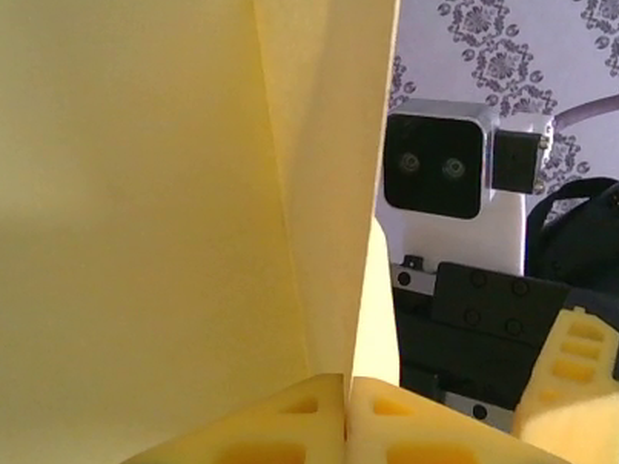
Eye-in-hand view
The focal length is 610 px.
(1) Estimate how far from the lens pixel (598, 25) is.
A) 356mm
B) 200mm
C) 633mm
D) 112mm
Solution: C) 633mm
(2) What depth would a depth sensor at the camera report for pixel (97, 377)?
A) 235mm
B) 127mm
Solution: B) 127mm
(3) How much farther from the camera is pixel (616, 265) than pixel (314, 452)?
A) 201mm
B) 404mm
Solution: A) 201mm
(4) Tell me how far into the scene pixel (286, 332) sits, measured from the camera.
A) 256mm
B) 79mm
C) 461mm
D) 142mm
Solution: D) 142mm
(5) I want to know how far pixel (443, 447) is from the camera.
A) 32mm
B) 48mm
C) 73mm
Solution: C) 73mm
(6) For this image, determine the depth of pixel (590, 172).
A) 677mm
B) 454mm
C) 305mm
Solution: A) 677mm
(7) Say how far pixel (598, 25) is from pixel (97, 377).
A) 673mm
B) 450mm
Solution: A) 673mm
